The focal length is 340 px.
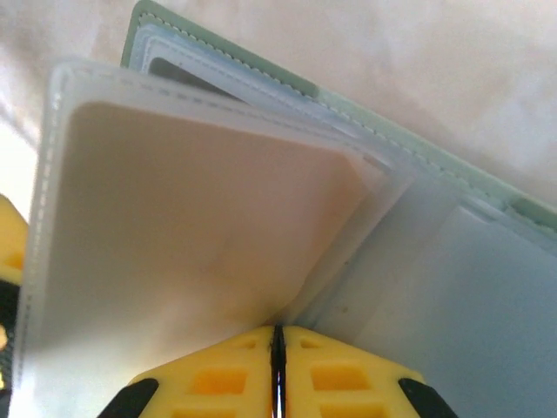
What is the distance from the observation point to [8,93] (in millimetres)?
142

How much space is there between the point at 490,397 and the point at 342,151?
57 mm

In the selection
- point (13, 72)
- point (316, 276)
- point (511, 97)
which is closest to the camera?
point (511, 97)

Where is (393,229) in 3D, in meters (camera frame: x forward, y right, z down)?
(0.069, 0.023, 0.003)

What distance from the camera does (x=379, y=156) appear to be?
68mm

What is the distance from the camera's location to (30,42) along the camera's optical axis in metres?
0.127

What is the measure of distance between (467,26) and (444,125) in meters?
0.017

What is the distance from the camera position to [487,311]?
6.4 cm

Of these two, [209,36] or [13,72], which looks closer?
[209,36]

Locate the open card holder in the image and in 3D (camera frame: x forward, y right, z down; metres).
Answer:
(222, 50), at (0.087, -0.014, -0.041)

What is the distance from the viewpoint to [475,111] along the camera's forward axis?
6.3cm

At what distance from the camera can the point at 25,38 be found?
0.419 ft

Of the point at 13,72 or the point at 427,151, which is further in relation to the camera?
the point at 13,72

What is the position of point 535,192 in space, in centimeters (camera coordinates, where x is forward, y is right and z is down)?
(6.1, 4.6, -0.4)

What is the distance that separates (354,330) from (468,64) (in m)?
0.060

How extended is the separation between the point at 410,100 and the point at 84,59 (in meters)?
0.102

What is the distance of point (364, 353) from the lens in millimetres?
73

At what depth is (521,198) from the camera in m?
0.061
